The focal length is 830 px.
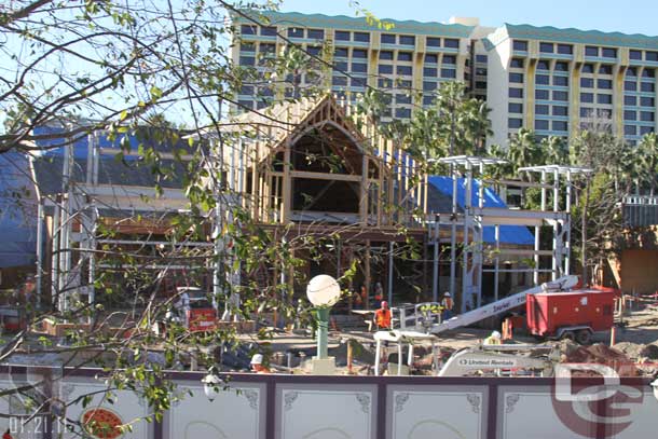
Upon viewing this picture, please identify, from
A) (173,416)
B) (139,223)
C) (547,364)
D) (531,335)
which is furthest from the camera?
(531,335)

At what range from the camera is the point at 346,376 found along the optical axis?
26.4ft

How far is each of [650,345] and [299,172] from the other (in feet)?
36.0

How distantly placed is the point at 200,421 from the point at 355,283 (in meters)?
23.8

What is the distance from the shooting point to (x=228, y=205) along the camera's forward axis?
4.56 meters

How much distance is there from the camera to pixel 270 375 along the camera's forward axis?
26.2 feet

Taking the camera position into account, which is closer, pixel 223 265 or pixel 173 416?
pixel 223 265

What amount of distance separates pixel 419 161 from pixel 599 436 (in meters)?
4.28

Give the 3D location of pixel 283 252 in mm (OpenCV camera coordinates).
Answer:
(-276, 201, 4977)

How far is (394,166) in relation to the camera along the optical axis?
678 centimetres

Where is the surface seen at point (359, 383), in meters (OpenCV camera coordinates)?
(0.30, 1.59, 8.02)

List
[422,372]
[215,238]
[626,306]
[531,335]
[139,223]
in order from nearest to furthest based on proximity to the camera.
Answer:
1. [215,238]
2. [139,223]
3. [422,372]
4. [531,335]
5. [626,306]

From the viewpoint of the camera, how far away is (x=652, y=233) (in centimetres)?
4125

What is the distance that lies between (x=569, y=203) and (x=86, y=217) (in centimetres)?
2454

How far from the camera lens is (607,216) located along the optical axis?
40.1 metres

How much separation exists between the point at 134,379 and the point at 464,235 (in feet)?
79.1

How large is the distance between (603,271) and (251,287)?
41.7m

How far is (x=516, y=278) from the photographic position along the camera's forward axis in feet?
135

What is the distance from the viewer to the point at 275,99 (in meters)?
5.95

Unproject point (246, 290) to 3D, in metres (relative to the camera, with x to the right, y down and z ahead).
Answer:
(-0.49, 0.42, 4.88)

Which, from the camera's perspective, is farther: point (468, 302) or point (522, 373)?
point (468, 302)

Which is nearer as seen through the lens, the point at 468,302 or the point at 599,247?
the point at 468,302

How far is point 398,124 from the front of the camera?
5.33 m
